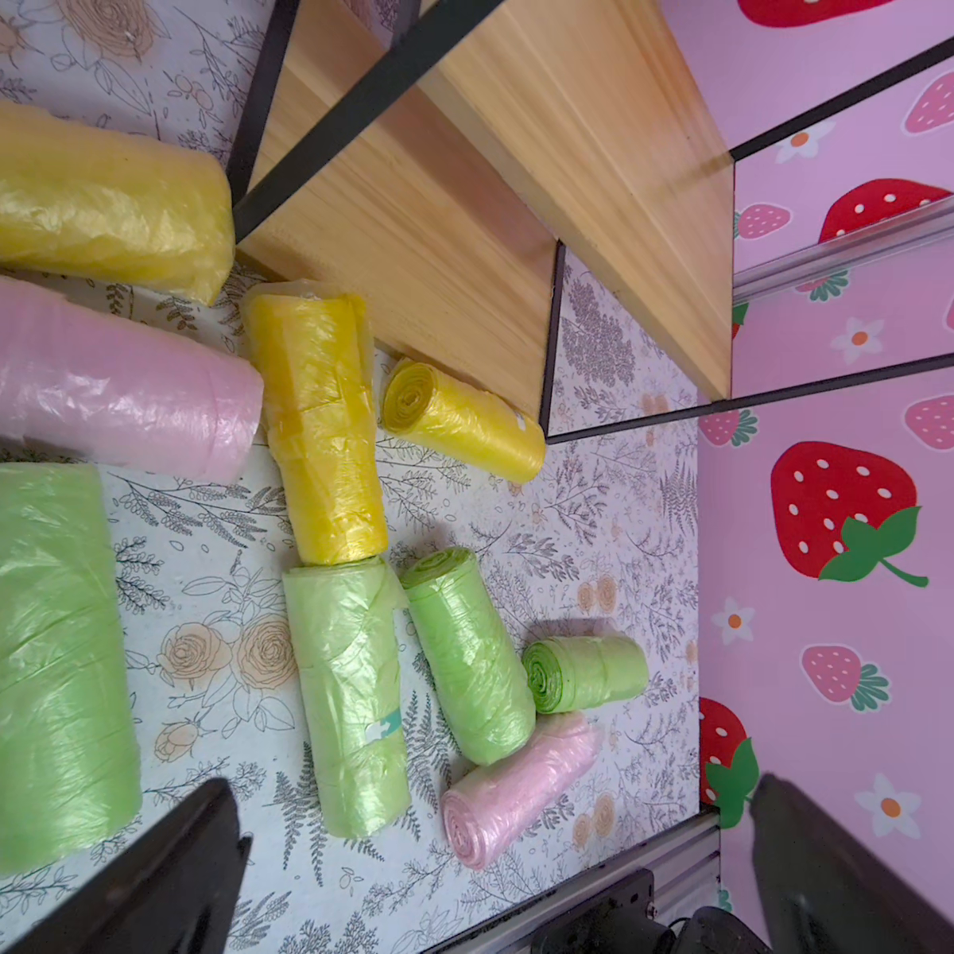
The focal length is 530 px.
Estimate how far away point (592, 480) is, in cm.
54.4
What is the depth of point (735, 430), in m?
0.782
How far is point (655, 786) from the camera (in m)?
0.589
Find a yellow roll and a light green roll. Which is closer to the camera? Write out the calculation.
Yellow roll: at (13, 187), depth ≈ 19.7 cm
Light green roll: at (463, 637), depth ≈ 34.2 cm
Depths: 19.7 < 34.2
Closer to the camera: yellow roll
